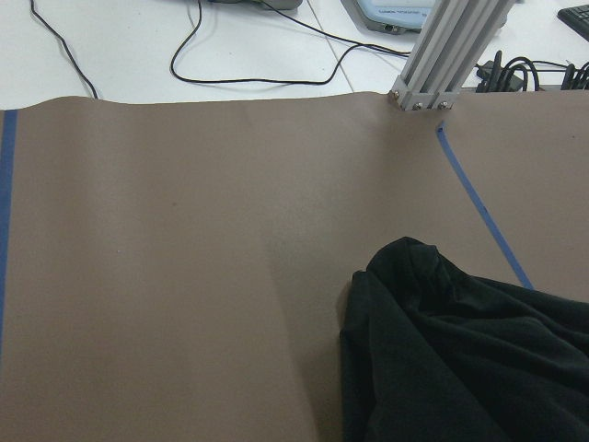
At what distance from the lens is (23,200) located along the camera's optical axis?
319 mm

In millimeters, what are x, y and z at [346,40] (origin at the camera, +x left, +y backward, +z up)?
(-86, -712, 305)

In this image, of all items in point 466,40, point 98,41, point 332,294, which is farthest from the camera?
point 98,41

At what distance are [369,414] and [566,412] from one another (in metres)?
0.109

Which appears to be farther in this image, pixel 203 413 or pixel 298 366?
pixel 298 366

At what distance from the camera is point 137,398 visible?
10.28 inches

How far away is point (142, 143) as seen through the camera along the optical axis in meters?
0.370

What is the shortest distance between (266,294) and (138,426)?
117 mm

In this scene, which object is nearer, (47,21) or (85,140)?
(85,140)

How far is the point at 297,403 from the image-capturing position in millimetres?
278

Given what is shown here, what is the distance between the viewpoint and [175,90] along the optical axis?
0.568 metres

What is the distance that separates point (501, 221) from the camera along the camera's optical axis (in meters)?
0.404

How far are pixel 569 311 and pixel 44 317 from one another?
33.8cm

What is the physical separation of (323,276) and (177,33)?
48.3cm

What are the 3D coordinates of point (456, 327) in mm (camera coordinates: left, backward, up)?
(-94, -248, -60)

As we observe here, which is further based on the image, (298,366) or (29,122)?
(29,122)

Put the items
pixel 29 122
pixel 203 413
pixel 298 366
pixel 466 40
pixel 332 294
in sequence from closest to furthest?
pixel 203 413 → pixel 298 366 → pixel 332 294 → pixel 29 122 → pixel 466 40

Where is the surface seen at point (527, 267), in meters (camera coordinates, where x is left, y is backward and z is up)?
(-0.207, -0.380, -0.039)

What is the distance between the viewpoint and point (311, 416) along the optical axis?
0.275 m

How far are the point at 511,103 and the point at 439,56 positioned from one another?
0.512 ft

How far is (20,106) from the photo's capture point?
502 millimetres

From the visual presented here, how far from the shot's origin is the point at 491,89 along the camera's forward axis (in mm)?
637

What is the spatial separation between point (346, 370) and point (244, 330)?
0.247ft
